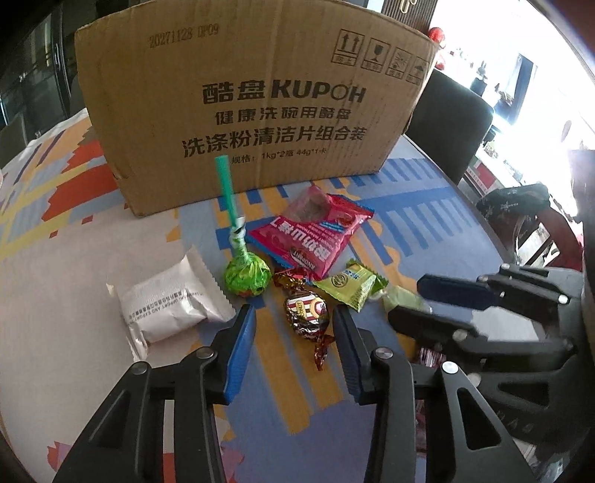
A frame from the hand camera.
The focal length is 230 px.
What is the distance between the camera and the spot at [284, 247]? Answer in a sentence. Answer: The depth of the spot at [284, 247] is 14.1 cm.
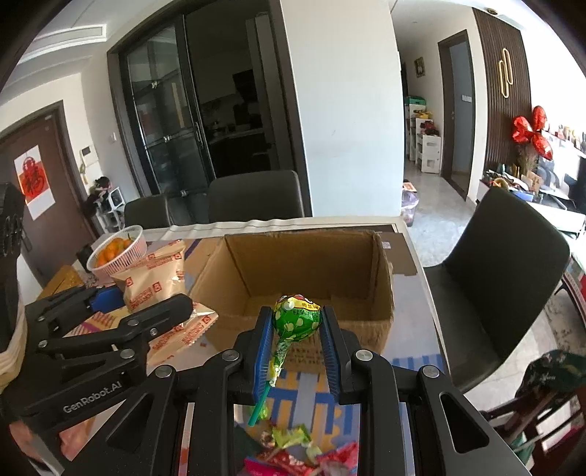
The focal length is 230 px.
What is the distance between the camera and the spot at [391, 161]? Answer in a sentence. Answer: The depth of the spot at [391, 161] is 117.9 cm.
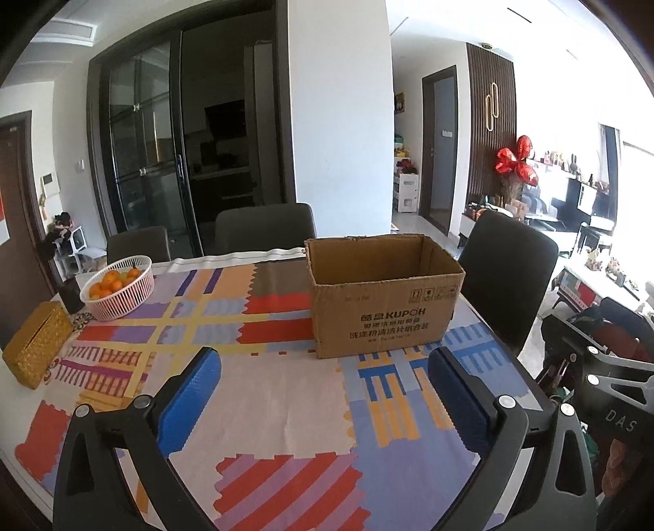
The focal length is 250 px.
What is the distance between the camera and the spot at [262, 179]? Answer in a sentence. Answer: The depth of the spot at [262, 179] is 156.8 cm.
